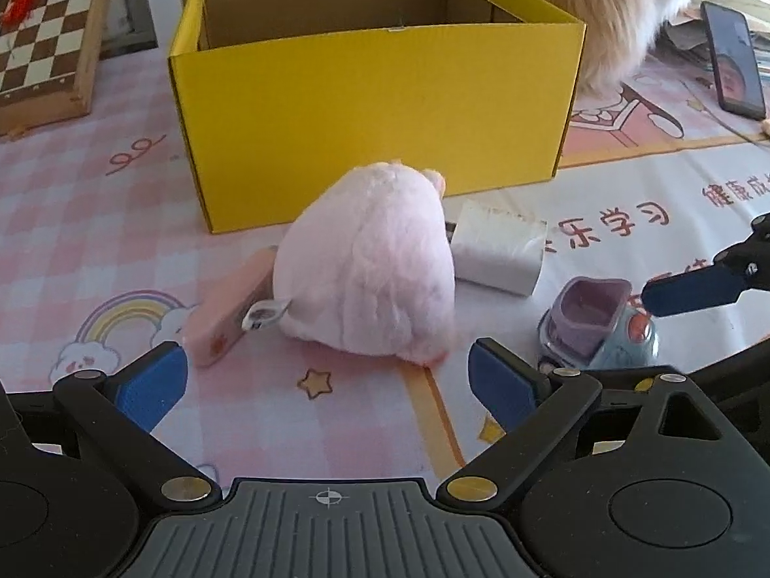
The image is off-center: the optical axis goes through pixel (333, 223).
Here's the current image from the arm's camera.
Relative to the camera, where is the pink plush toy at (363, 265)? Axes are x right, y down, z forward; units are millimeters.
12, 14, 180

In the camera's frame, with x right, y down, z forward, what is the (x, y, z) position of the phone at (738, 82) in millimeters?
481, -172, 407

